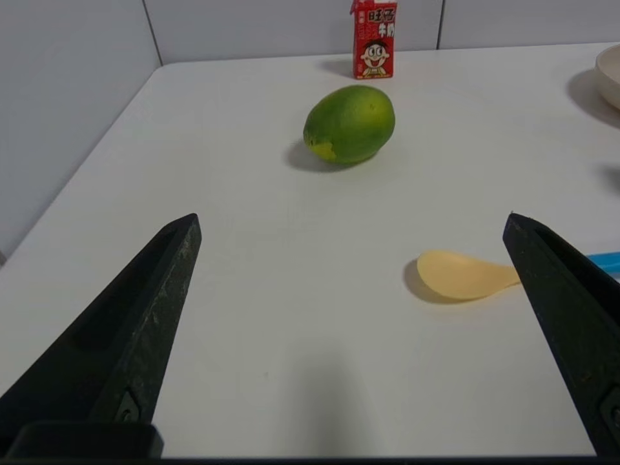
Tell me the distance from the camera to point (440, 110). Measure in inches. Tell me briefly.
Answer:
17.4 in or so.
For my depth test, please say which of point (169, 393) and point (459, 214) is the farther object. Tell me briefly.
Answer:
Farther: point (459, 214)
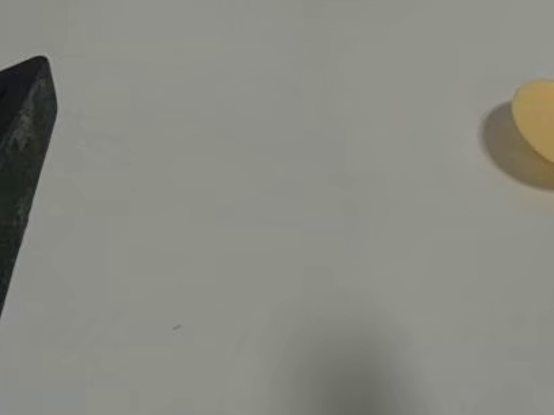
Tell me the distance from the camera to point (23, 23). Measure in inches. Tell me briefly.
Answer:
12.5 in or so.
For my depth test, please say which of point (401, 210) and point (155, 10) is the farther object. Tell me briefly.
Answer:
Farther: point (155, 10)
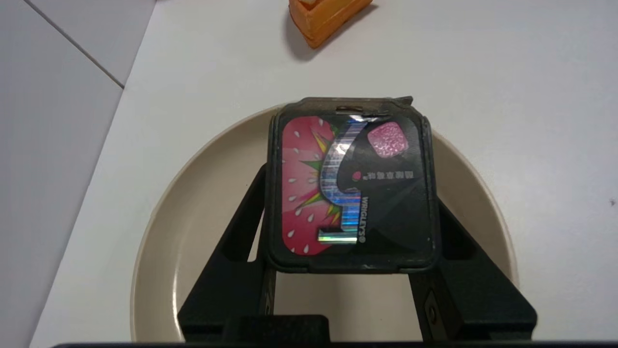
Tell me the distance from the camera to point (593, 312). Measure in inches. Tell me briefly.
Answer:
6.4 in or so.
For my depth test, please say which of point (252, 46) and the plate at (192, 202) is the farther object. Tell me briefly.
Answer:
Farther: point (252, 46)
